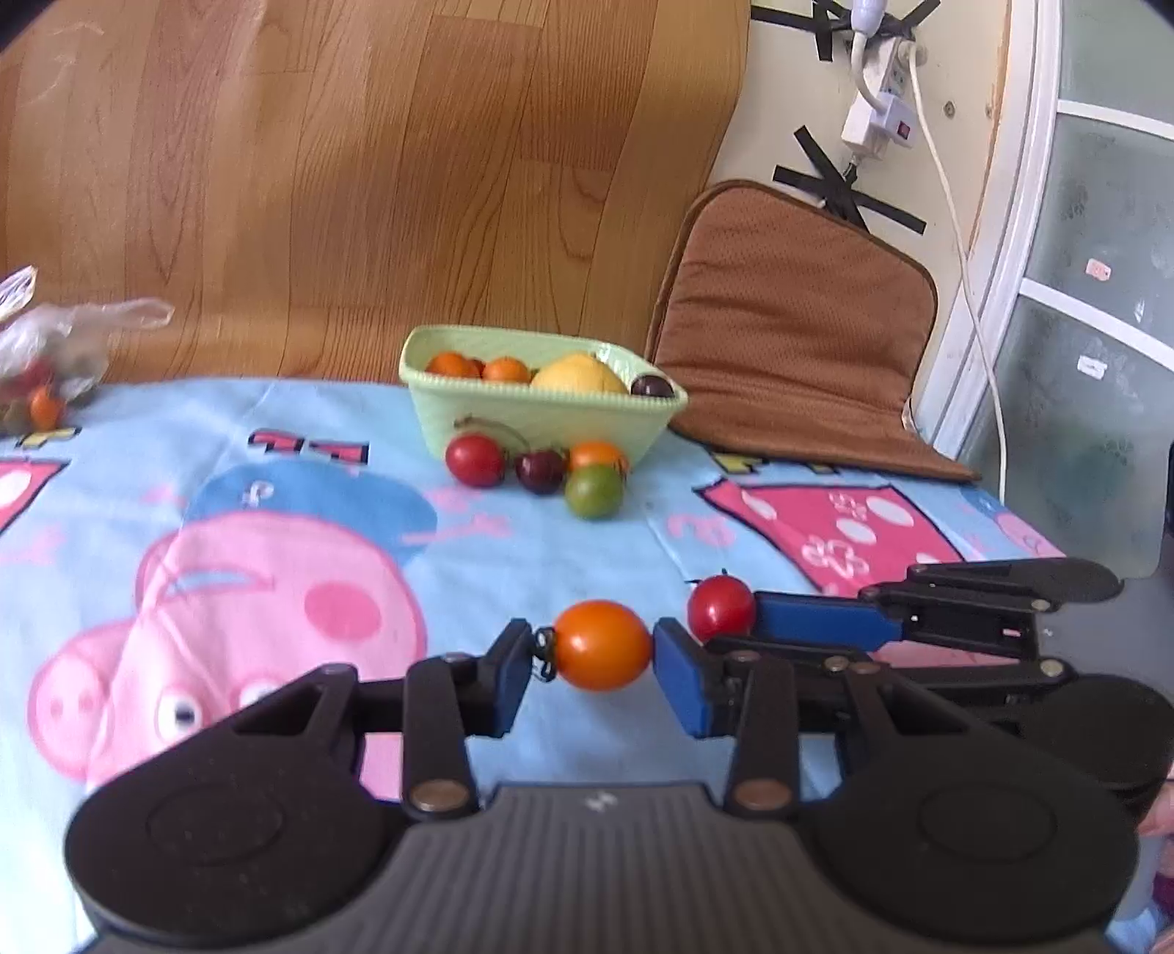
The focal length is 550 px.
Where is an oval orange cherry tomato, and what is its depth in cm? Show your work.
Pixel: (602, 644)
Edges: (600, 600), (605, 692)
Size in the image = sqrt((605 - 600)^2 + (692 - 600)^2) = 92 px
Physical size ≈ 2.6 cm
Depth = focal length * physical size / size in the image = 550 * 2.6 / 92 = 15.5 cm
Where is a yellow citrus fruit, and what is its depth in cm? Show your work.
Pixel: (580, 375)
Edges: (537, 371), (616, 374)
Size in the image = sqrt((616 - 537)^2 + (374 - 371)^2) = 79 px
Physical size ≈ 4.6 cm
Depth = focal length * physical size / size in the image = 550 * 4.6 / 79 = 32.0 cm
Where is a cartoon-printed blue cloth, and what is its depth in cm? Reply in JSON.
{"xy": [221, 470], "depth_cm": 23.9}
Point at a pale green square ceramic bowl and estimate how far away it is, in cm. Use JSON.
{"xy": [540, 412], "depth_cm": 28.0}
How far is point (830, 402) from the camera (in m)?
0.554
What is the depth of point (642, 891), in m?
0.043
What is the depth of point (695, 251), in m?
0.449
